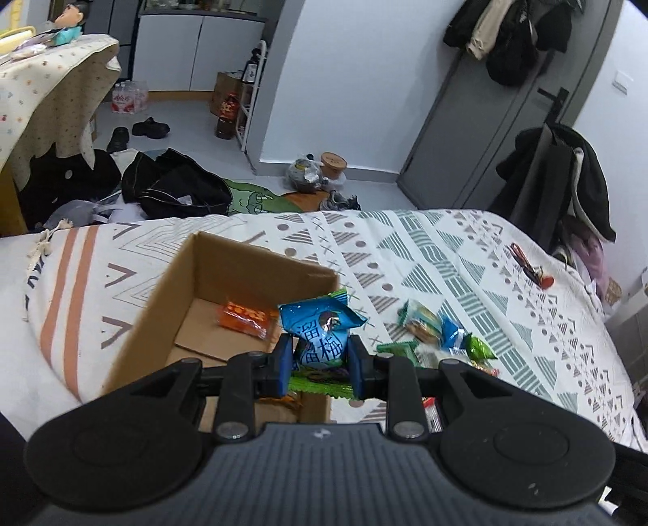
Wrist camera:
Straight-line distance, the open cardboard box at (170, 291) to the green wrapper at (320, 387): 180 mm.
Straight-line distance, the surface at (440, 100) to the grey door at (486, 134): 384 mm.
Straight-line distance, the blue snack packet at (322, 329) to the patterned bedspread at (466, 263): 500 mm.
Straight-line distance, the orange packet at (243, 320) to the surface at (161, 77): 2351 mm.
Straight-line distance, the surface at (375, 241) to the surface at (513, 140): 1142 mm.
